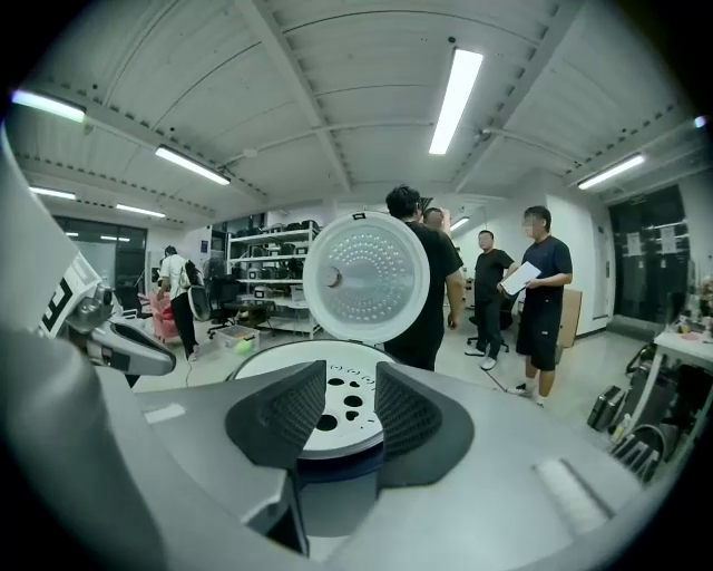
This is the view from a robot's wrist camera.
Question: Who's closer to the camera, the spot at pixel x=300, y=155 or the spot at pixel x=371, y=342?
Answer: The nearer one is the spot at pixel x=371, y=342.

Question: Which one is more in the foreground, the spot at pixel x=277, y=197 or the spot at pixel x=331, y=312?
Answer: Looks like the spot at pixel x=331, y=312.

Question: i need the depth for the spot at pixel x=251, y=244
(in m)
Answer: About 3.30 m from the camera.

Question: Which object, the spot at pixel x=351, y=166 or the spot at pixel x=332, y=273, has more distance to the camera?
Answer: The spot at pixel x=351, y=166, it's more distant.

Question: Let me check the distance from the spot at pixel x=331, y=312 to the spot at pixel x=251, y=244. (in m)
Answer: Around 3.75 m, point to point.

